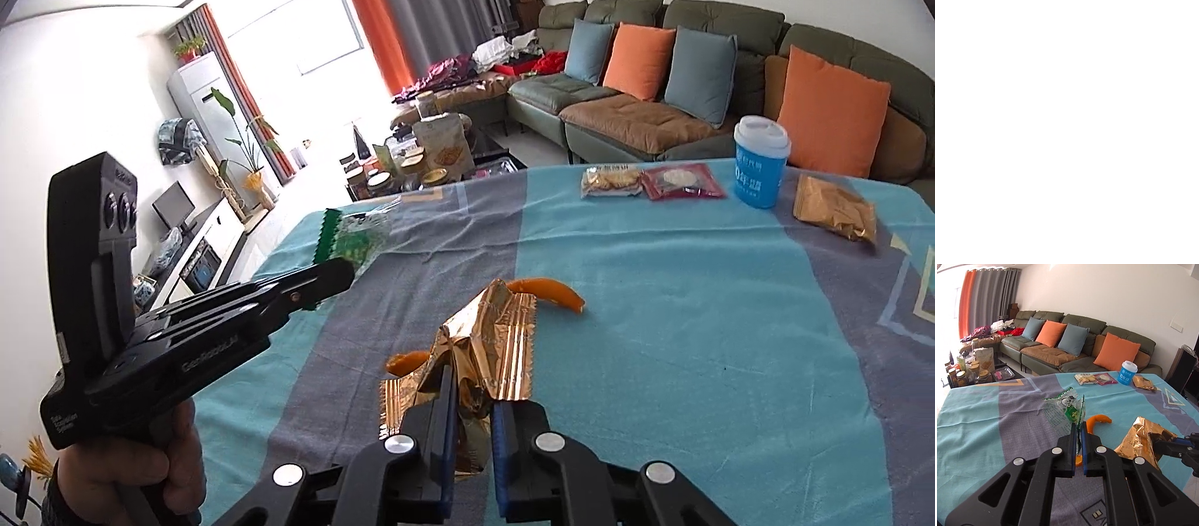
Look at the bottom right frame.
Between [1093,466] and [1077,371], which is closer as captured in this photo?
[1093,466]

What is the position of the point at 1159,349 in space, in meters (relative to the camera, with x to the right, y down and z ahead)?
(1.200, -0.603, 1.219)

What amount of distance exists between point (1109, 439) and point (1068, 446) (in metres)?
0.160

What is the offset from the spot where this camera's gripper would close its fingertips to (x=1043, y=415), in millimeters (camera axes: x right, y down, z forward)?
(-58, 6, 109)

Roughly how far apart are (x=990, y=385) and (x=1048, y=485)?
1.013ft

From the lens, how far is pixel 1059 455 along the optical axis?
0.073 metres

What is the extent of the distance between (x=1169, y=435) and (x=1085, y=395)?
0.226 m

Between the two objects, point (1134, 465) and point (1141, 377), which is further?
point (1141, 377)

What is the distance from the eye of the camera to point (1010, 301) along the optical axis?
2.539 m

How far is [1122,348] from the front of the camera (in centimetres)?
117.0

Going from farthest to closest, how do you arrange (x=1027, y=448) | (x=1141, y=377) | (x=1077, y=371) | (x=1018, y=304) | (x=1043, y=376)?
(x=1018, y=304) > (x=1077, y=371) > (x=1141, y=377) > (x=1043, y=376) > (x=1027, y=448)

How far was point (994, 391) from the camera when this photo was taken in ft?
0.868

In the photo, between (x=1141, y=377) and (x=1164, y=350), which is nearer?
(x=1141, y=377)

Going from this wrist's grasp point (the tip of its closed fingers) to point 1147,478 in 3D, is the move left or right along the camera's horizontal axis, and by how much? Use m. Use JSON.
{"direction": "right", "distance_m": 0.031}

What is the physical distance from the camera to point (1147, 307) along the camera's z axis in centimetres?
106.9

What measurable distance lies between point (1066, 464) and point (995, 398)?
9.74 inches

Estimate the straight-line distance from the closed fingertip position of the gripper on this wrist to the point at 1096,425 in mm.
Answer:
120

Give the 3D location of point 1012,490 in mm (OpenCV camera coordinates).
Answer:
(-28, 46, 42)

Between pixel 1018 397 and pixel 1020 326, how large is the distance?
2.601 m

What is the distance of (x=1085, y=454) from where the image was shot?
0.073 m

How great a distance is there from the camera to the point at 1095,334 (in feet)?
4.809

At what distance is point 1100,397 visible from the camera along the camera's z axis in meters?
0.319

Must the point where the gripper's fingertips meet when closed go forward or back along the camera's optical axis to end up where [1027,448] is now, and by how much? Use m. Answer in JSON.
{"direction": "forward", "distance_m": 0.046}

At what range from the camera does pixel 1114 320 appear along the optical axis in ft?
4.751

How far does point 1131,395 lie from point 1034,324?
2.078m

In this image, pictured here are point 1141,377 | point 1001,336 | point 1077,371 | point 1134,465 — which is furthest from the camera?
point 1001,336

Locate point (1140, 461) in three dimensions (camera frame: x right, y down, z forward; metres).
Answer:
(0.044, 0.042, 0.059)
